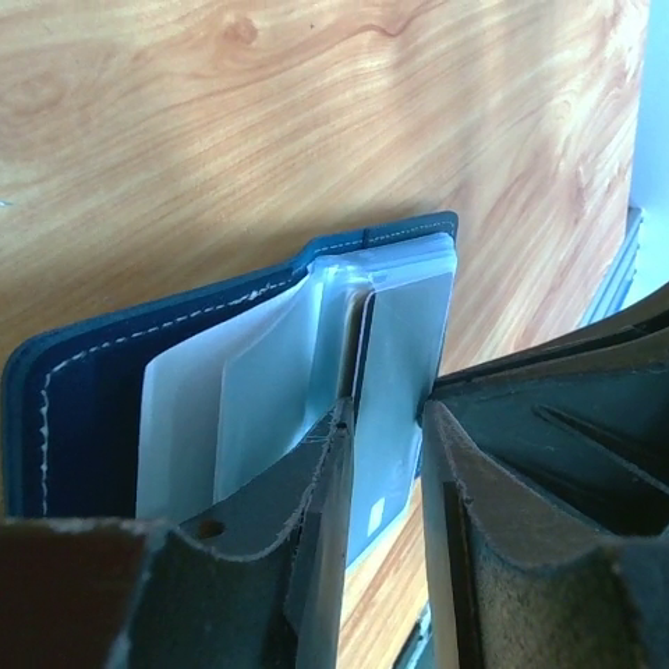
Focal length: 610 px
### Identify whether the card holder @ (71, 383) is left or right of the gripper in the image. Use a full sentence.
The lateral correction needed for the card holder @ (71, 383) is to the left.

